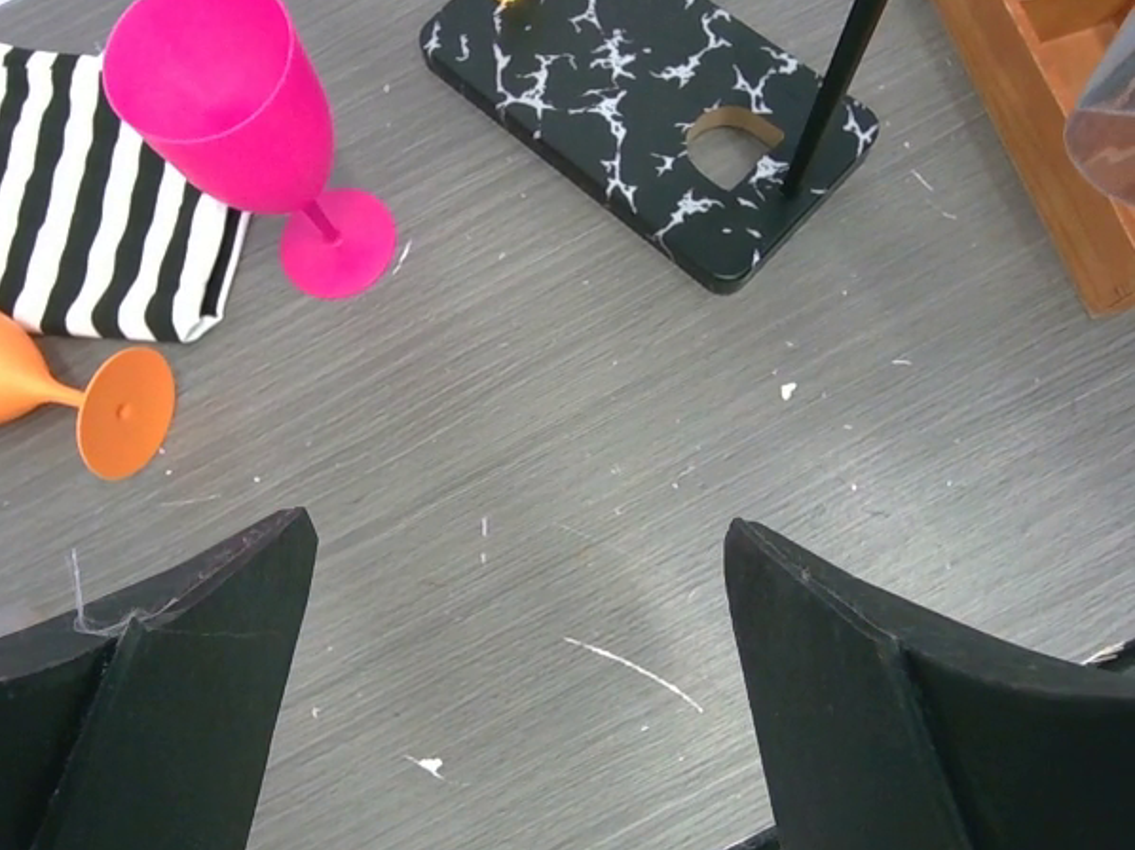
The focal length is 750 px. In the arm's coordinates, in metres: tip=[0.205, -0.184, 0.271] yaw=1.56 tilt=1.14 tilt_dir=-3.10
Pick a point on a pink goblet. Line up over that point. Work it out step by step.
Pink goblet: at (209, 73)
Going straight down, the gripper lands at: (573, 601)
Offset right in the picture: about -0.164 m
Offset up in the picture: about 0.237 m
Picture right, in the arm's axes = (cos(yaw), sin(yaw)) = (cos(1.56), sin(1.56)) = (0.011, 1.000)
Picture up, in the arm's axes = (-sin(yaw), cos(yaw)) = (-1.000, 0.011)
Move = offset right * picture right + offset up * picture up = -0.164 * (0.011, 1.000) + 0.237 * (-1.000, 0.011) = (-0.239, -0.161) m
Target = tip + move = (0.205, -0.184) + (-0.239, -0.161) = (-0.034, -0.345) m
Length of the move = sqrt((-0.239)^2 + (-0.161)^2) = 0.288 m
Lined up before the move (within 0.02 m)? 0.288 >= 0.02, so no
